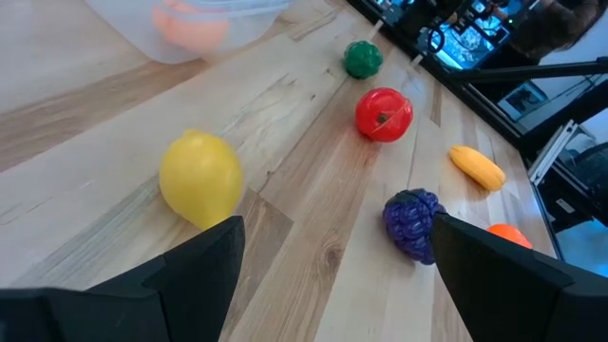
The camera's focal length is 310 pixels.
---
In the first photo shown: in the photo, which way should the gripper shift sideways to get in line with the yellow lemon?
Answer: left
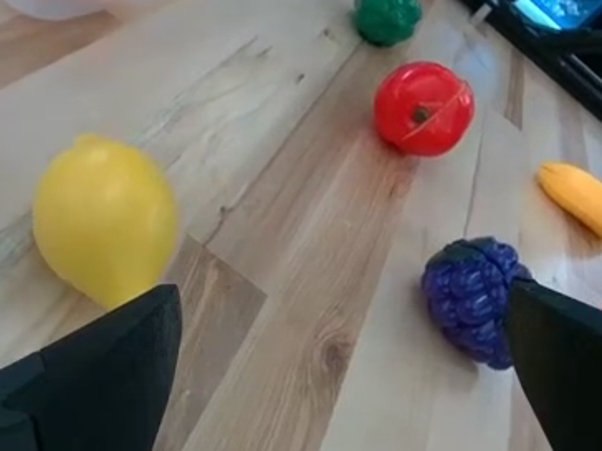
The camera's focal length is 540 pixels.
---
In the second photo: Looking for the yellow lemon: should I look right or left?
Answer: left
